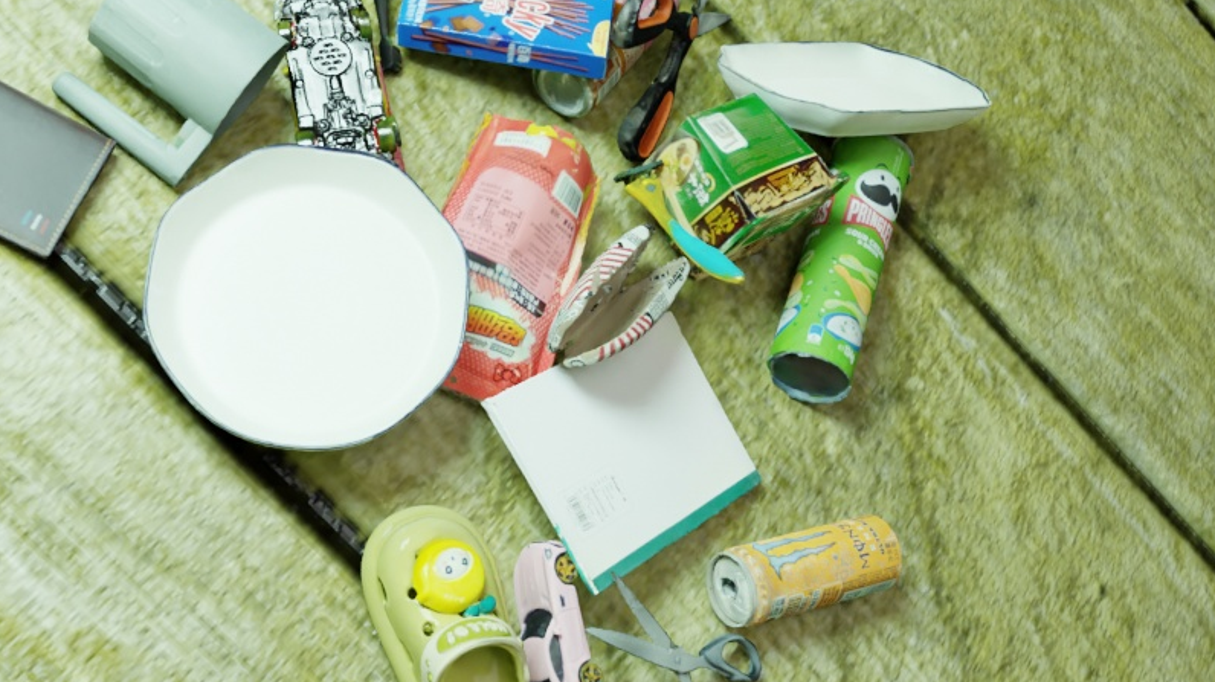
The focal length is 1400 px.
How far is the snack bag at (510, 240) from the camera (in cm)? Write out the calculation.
Edges: (537, 122), (478, 401)
Physical span across the view ≈ 20.4 cm
Span in pixels = √((537 - 478)² + (401 - 122)²) = 285 px
Depth = focal length × physical span / span in pixels = 1400 × 20.4 / 285 = 100.2 cm
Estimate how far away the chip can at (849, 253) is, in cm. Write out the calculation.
Edges: (878, 135), (800, 400)
Physical span across the view ≈ 22.7 cm
Span in pixels = √((878 - 800)² + (400 - 135)²) = 276 px
Depth = focal length × physical span / span in pixels = 1400 × 22.7 / 276 = 115.1 cm
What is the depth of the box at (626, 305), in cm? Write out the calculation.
Edges: (651, 229), (546, 345)
Physical span across the view ≈ 11.2 cm
Span in pixels = √((651 - 546)² + (345 - 229)²) = 156 px
Depth = focal length × physical span / span in pixels = 1400 × 11.2 / 156 = 100.5 cm
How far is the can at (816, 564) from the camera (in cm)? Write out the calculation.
Edges: (709, 596), (901, 548)
Physical span across the view ≈ 14.6 cm
Span in pixels = √((901 - 709)² + (596 - 548)²) = 198 px
Depth = focal length × physical span / span in pixels = 1400 × 14.6 / 198 = 103.2 cm
